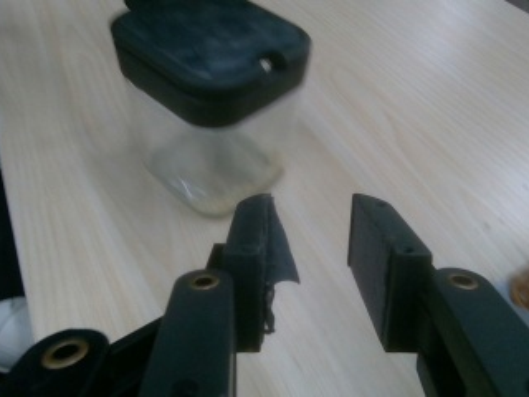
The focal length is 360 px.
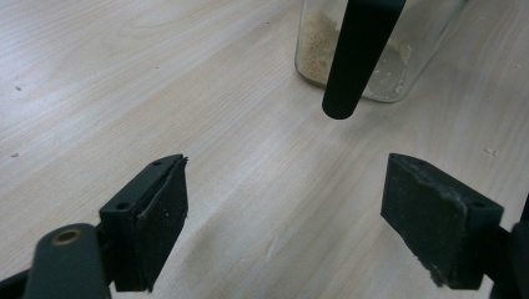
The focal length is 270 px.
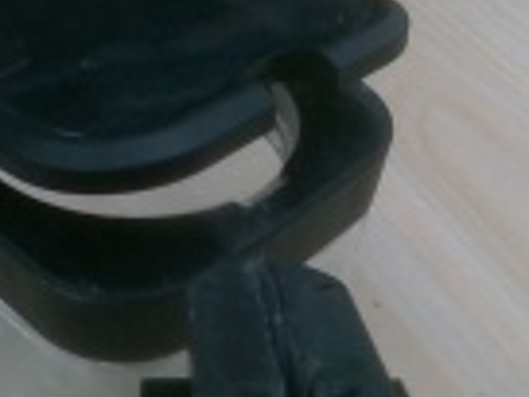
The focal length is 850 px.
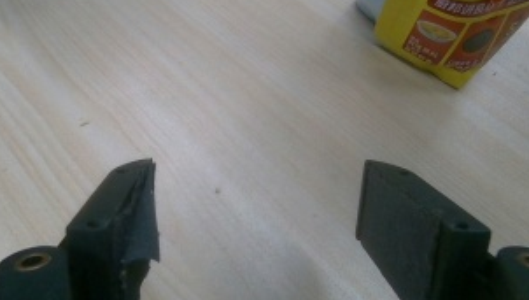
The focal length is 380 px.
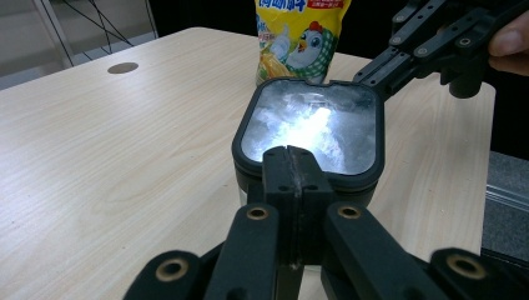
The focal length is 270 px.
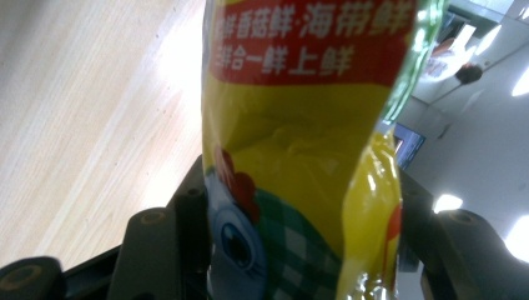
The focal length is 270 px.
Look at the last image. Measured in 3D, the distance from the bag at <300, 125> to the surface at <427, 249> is 4.9 cm.
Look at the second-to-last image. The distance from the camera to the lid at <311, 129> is 13.3 cm.
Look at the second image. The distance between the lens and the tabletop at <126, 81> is 16.8 cm.
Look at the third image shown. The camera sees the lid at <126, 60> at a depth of 13.9 cm.
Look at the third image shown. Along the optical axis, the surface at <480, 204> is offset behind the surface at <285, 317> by 17.7 cm.
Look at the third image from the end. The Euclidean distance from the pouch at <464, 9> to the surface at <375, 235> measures 10.5 cm.
